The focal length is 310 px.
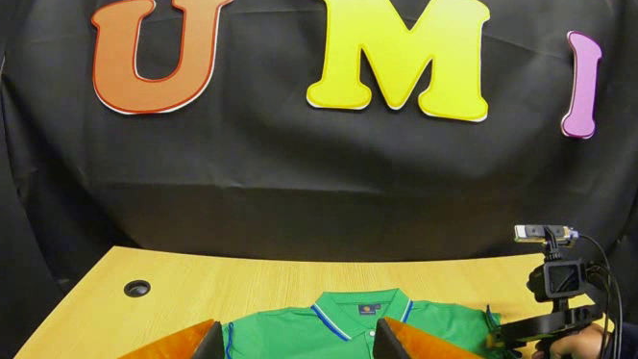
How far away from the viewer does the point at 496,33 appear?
491 mm

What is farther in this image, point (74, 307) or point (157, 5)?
point (157, 5)

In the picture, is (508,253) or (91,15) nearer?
(91,15)

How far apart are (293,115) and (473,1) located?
0.472 meters

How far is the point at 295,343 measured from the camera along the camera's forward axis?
0.381 m

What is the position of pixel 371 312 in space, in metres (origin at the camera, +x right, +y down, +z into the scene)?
(0.088, 0.242, 0.450)

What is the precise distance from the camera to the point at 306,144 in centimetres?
53.7

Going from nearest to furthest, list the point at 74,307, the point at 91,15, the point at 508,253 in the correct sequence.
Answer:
the point at 74,307 < the point at 91,15 < the point at 508,253

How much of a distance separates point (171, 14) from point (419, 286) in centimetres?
76.5

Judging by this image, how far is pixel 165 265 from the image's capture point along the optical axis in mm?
541

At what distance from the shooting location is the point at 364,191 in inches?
22.28

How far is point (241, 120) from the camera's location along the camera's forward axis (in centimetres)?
52.4

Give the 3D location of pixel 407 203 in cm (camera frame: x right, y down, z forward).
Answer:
(17.3, 5.1, 57.8)

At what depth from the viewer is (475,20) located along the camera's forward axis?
0.482m

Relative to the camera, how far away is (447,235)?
0.604 metres

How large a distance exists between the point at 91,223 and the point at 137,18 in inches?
20.42

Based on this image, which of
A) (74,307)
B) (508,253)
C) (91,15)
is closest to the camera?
(74,307)

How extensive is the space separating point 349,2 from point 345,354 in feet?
2.135

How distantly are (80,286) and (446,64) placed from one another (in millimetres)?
841

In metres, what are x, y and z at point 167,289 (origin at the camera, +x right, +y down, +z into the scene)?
(-0.273, 0.220, 0.473)

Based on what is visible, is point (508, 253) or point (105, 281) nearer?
point (105, 281)

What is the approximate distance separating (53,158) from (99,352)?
18.85 inches

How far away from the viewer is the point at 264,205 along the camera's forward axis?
56.5cm
